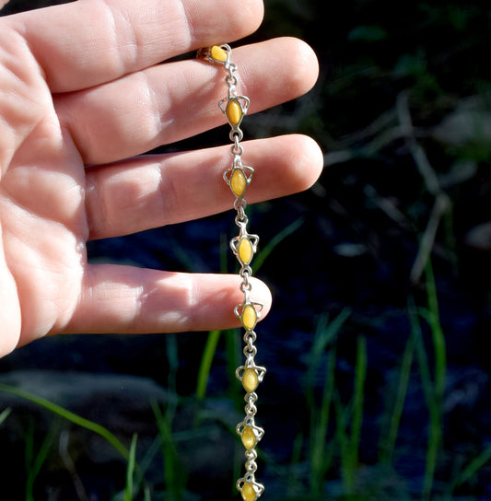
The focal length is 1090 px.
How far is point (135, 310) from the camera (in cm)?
33.8
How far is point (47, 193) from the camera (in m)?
0.327
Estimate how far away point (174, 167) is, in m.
0.337
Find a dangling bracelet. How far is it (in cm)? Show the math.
Location: (242, 255)
Opposite edges: (227, 45), (253, 498)
Size in pixels = √((253 - 227)² + (498 - 45)²) = 454 px
True size ≈ 14.0 cm
Distance from the camera = focal length × true size / size in pixels = 1090 × 14.0 / 454 = 33.6 cm
